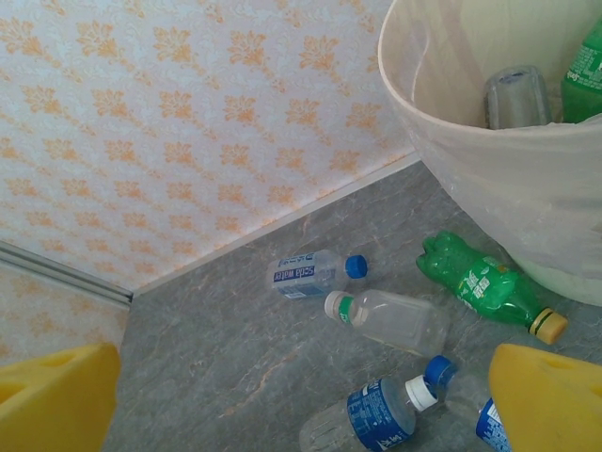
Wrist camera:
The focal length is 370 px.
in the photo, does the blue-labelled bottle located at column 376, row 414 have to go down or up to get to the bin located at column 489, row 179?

up

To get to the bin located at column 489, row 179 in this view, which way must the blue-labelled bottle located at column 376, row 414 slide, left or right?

right

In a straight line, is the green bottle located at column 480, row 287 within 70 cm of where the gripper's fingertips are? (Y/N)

Y.

